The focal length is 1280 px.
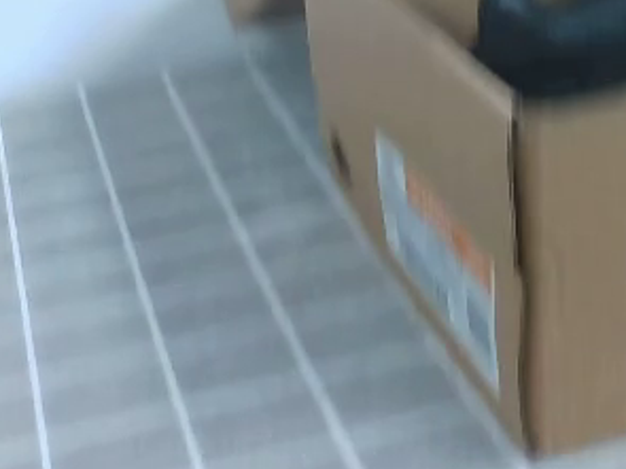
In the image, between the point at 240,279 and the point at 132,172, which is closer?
the point at 240,279

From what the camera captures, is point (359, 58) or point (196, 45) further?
point (196, 45)

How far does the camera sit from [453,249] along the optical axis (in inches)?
16.86

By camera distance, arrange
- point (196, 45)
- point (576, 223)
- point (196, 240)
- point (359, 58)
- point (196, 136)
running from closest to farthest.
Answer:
point (576, 223), point (359, 58), point (196, 240), point (196, 136), point (196, 45)

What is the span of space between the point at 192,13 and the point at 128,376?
31.8 cm

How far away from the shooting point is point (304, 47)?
0.748 metres

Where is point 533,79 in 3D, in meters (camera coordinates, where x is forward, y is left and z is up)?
(0.511, -0.087, 0.061)

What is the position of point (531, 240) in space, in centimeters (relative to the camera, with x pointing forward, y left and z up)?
(37.2, -6.3, -0.2)

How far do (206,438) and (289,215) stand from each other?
154 millimetres

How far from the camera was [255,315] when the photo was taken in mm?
506

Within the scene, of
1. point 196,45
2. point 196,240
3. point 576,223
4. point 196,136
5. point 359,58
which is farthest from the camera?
point 196,45

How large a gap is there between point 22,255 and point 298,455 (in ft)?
0.644

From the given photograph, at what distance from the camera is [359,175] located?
52.8 cm

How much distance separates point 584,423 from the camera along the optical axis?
41.2 cm

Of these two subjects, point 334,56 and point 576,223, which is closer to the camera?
point 576,223

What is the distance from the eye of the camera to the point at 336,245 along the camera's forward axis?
0.546m

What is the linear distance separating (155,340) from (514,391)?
0.154 meters

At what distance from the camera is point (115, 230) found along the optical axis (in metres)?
0.582

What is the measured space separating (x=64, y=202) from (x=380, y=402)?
0.740 ft

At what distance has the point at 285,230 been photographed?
0.564m

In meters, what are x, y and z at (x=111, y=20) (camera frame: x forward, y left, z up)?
(0.728, 0.115, 0.123)

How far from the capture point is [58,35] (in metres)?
0.724

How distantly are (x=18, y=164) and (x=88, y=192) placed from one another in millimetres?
59
